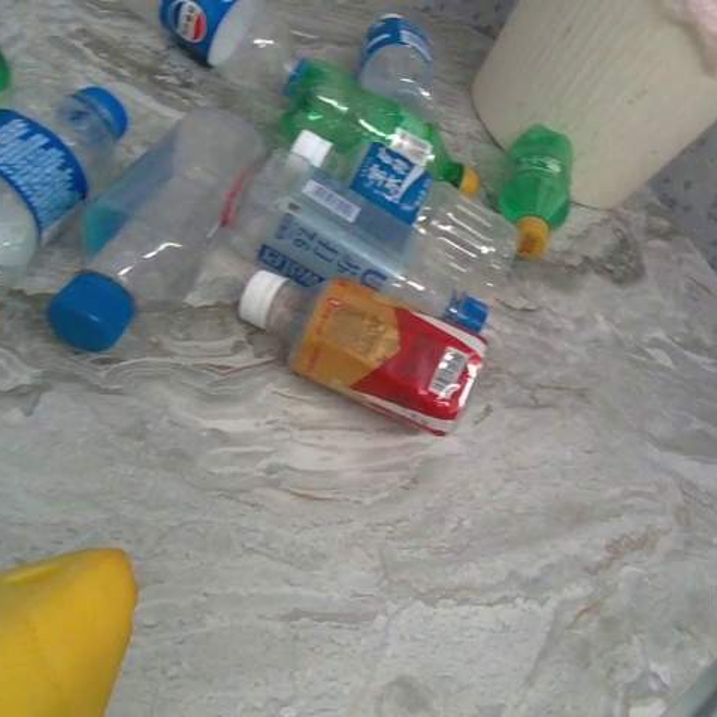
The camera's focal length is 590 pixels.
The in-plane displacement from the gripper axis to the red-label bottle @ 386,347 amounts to 1.9 cm left and 5.0 cm down.
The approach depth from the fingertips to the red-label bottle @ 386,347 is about 20.0 cm.
